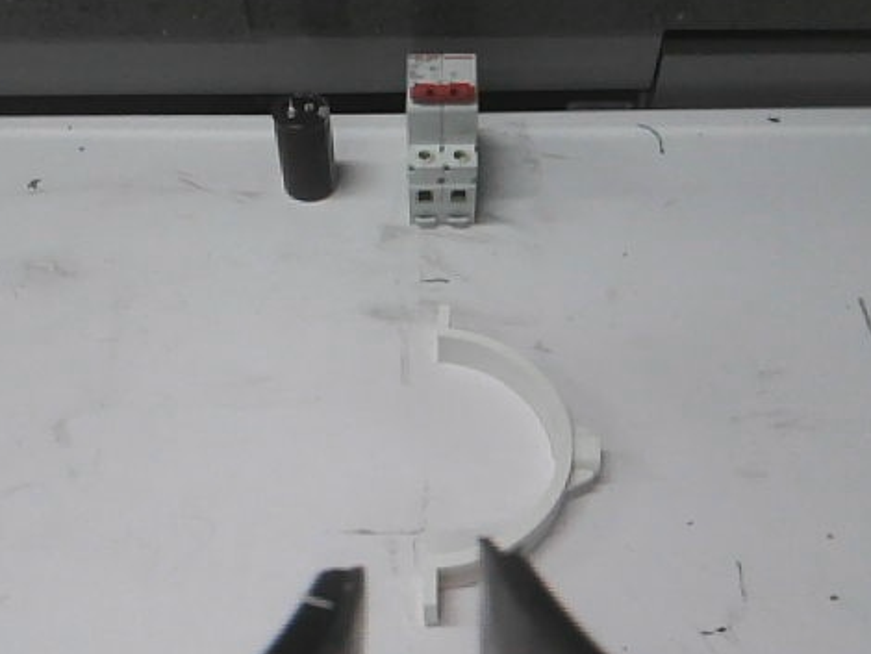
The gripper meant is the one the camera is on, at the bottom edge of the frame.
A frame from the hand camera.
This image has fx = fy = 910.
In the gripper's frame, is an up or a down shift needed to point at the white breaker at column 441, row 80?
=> For pointing at the white breaker at column 441, row 80, the required vertical shift in the gripper frame is up.
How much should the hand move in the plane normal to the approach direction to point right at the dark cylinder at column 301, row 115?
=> It's 6.1 centimeters to the left and 3.5 centimeters up in the gripper's frame.
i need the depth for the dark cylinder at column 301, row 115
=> Close to 46.4 centimeters.
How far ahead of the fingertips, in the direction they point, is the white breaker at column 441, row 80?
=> 37.2 centimeters along the approach axis.
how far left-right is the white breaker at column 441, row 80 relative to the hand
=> Maybe 1.0 centimeters to the right.
